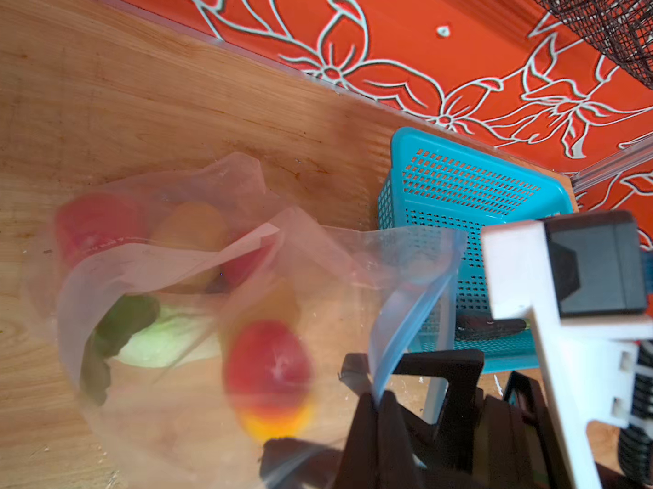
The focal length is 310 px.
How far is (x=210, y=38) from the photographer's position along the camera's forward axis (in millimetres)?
432

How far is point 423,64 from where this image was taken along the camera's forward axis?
18.07 inches

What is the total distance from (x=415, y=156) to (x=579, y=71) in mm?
347

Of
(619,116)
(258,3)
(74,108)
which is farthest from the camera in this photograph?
(619,116)

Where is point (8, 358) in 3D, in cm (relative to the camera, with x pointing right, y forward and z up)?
(-23.5, 27.7, -7.9)

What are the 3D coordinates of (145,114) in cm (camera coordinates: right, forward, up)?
(-19.2, 36.5, 13.3)

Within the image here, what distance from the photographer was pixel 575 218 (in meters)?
0.084

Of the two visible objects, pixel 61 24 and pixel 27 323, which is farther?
pixel 61 24

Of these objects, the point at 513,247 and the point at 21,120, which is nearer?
the point at 513,247

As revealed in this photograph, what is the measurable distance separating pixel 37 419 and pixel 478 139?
2.333ft

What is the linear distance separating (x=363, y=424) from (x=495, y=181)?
46.2 centimetres

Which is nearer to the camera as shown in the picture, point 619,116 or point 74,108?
point 74,108

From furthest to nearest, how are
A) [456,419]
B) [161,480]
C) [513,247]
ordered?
[161,480] > [456,419] > [513,247]

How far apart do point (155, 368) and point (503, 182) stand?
482mm

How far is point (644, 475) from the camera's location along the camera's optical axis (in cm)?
9.6

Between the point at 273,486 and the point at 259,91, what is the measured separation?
1.366 ft

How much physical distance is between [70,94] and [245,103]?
0.167m

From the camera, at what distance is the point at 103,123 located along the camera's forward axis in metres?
0.347

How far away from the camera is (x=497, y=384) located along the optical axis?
1.397 feet

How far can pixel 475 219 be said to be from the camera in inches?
20.09

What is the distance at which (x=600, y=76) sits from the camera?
1.478 feet

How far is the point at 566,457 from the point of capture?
0.088 meters

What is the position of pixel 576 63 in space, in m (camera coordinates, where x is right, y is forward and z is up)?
(0.405, 0.432, 0.275)
